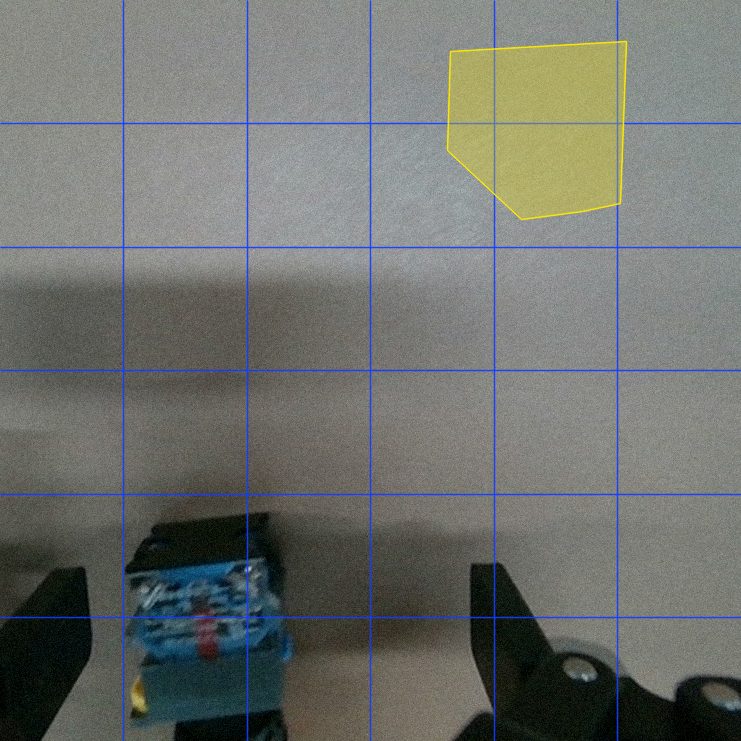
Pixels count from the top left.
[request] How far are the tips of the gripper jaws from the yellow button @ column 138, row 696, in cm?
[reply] approximately 4.7 cm
